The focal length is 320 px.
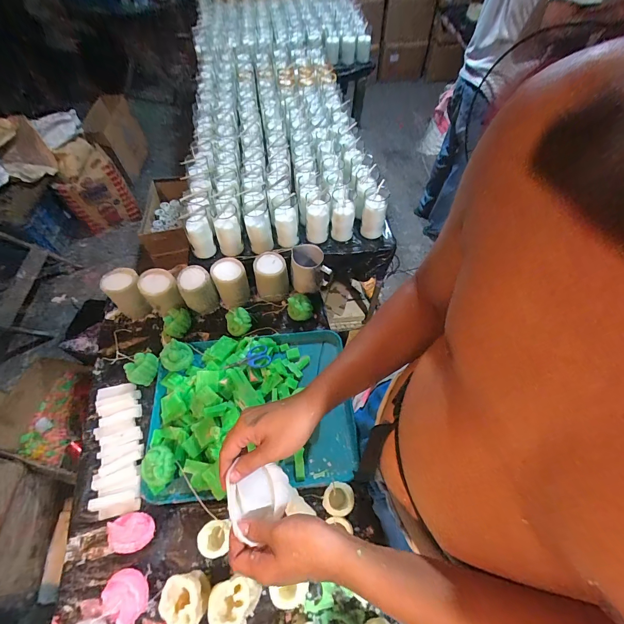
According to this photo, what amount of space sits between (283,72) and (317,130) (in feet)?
1.699

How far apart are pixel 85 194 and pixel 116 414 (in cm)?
150.7

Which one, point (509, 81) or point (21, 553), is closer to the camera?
point (21, 553)

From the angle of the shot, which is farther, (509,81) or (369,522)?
(509,81)

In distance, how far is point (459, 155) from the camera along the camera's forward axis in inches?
62.25

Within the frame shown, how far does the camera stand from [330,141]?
1026mm

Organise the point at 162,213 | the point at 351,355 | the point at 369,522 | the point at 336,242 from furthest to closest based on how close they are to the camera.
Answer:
the point at 162,213 > the point at 336,242 > the point at 369,522 > the point at 351,355

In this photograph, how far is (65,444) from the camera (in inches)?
49.84

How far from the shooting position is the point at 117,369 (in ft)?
2.579

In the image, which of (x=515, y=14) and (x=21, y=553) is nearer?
(x=21, y=553)

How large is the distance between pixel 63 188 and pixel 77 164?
14.0 centimetres

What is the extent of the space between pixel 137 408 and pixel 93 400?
0.361ft

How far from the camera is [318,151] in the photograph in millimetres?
1009

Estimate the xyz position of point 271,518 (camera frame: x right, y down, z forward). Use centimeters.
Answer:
(-4.8, 24.6, 38.7)

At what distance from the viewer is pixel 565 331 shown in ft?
0.681

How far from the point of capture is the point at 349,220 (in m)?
0.874

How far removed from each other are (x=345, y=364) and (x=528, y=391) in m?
0.233

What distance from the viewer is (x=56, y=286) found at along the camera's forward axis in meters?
1.656

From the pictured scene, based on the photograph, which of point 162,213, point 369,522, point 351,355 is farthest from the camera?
point 162,213

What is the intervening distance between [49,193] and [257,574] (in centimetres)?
197.1

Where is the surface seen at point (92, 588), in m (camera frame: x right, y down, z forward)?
(-0.384, 0.483, 0.566)

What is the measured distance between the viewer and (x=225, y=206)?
83.3 cm

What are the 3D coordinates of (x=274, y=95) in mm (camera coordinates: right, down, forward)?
(-145, -836, 1254)
